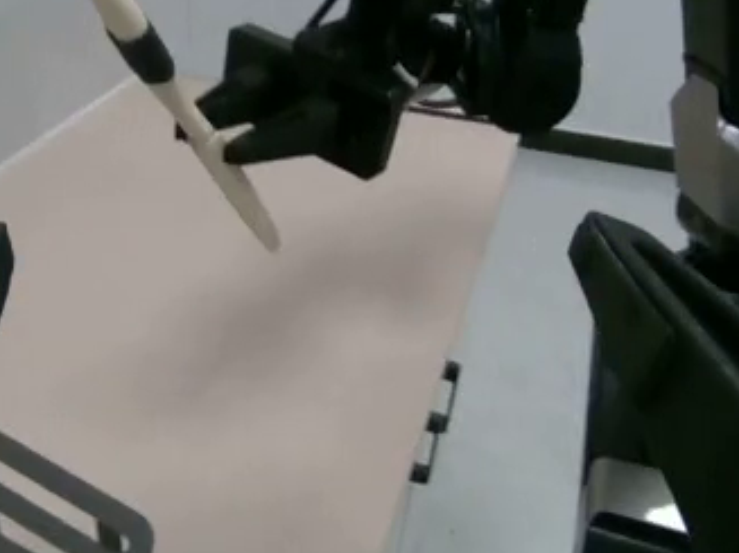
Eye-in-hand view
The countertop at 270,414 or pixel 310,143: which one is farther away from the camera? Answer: The countertop at 270,414, by depth.
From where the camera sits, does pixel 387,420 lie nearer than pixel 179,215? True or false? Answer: true
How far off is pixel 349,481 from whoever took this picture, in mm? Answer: 551 mm, roughly.
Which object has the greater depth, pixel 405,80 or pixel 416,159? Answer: Pixel 416,159, by depth.
